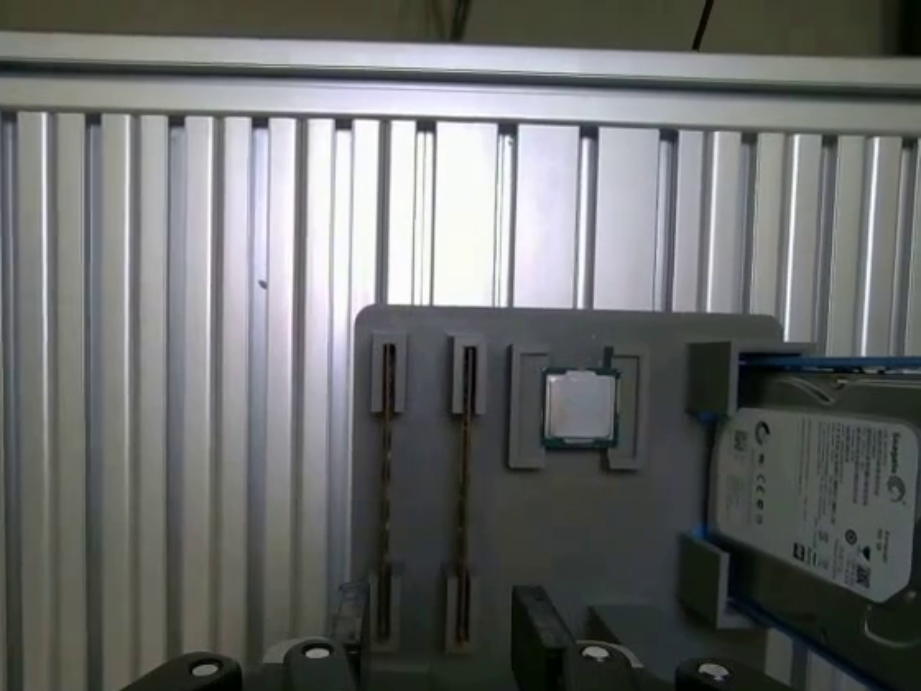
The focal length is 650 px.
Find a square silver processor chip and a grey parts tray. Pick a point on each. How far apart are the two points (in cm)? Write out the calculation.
Square silver processor chip: at (579, 395), depth ~ 29.9 cm
Grey parts tray: at (586, 525), depth ~ 31.5 cm
Gap in the image plane ~ 6.3 cm
Depth gap = 31.5 - 29.9 = 1.6 cm
Straight-line distance = sqrt(gap in the image plane**2 + depth gap**2) = sqrt(6.3**2 + 1.6**2) = 6.5 cm
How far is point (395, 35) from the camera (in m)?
0.314
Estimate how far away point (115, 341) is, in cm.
31.3
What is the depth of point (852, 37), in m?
0.322
